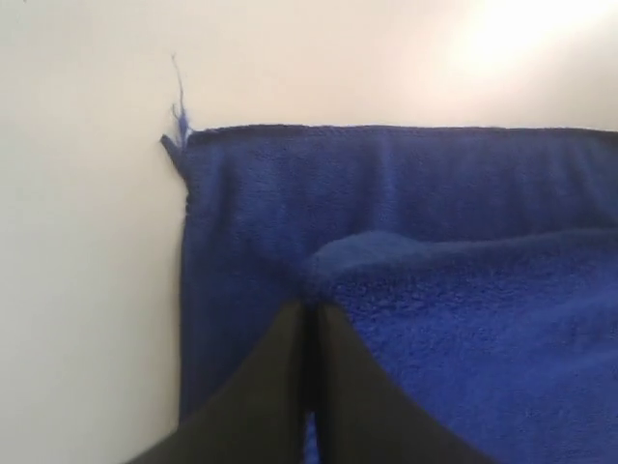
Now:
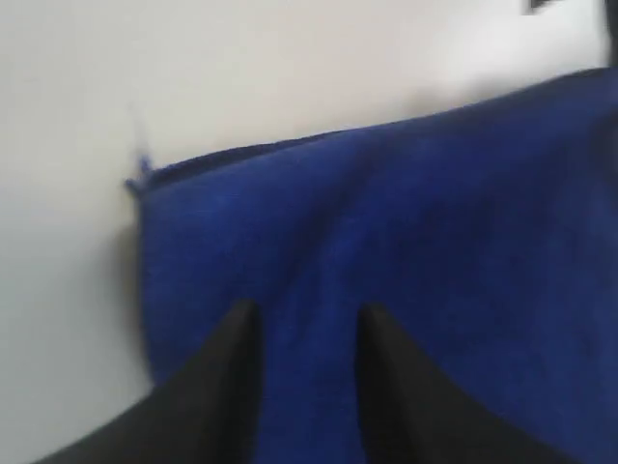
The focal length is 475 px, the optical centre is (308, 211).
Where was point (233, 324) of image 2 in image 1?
on the gripper
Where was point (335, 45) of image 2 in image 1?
[370, 15]
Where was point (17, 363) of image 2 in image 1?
[16, 308]
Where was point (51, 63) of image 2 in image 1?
out of view
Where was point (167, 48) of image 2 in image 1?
out of view
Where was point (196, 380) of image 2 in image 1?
on the gripper
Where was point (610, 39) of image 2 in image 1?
out of view
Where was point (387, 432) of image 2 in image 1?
on the gripper
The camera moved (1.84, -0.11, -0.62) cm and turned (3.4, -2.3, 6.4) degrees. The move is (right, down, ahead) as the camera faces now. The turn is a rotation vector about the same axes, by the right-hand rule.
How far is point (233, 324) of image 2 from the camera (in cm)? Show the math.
In image 1: it moves with the camera, so can't triangulate
Depth ≈ 10.0 cm
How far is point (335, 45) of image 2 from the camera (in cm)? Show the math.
In image 1: (370, 15)
Lens distortion: small
Without the rotation = (370, 15) rotated by (-3.4, 2.3, -6.4) degrees = (367, 40)
Shift in x = 367 - 335 = 32 px
Pixels from centre = 367 - 308 = 59 px
Depth = (focal length × move right - pixels from centre × move ahead) / shift = (475 × 1.84 - 59 × (-0.62)) / 32 = (874 - (-36.58)) / 32 = 910.58 / 32 = 28.5 cm
